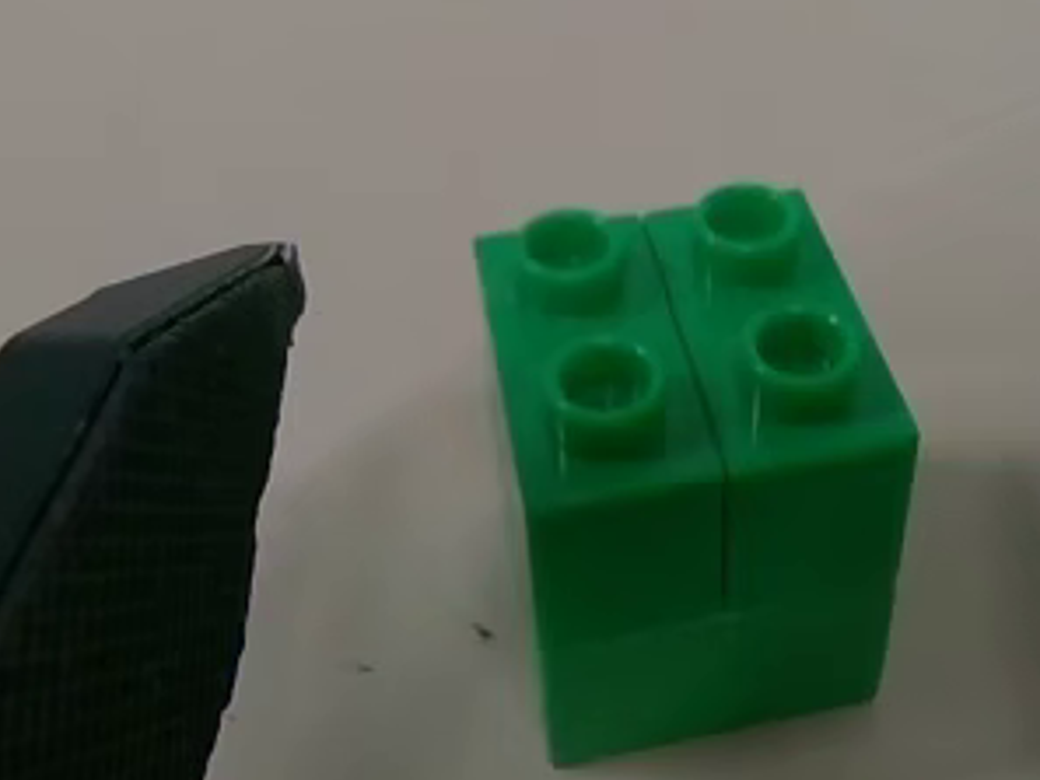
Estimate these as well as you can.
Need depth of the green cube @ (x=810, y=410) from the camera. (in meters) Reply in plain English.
Around 0.107 m.
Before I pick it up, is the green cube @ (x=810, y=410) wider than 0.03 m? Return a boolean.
False
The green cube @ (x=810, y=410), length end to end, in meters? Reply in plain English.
Somewhere around 0.036 m.
